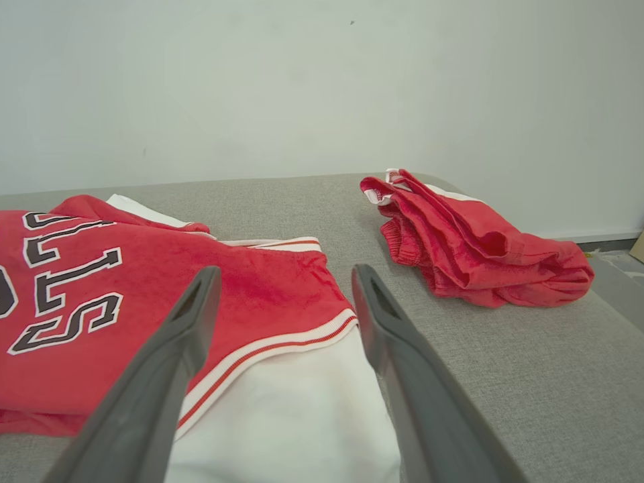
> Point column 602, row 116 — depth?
Maybe 29.7 inches.
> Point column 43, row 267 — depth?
Maybe 8.0 inches.
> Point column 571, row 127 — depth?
Maybe 29.5 inches.
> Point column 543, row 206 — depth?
Maybe 33.2 inches.
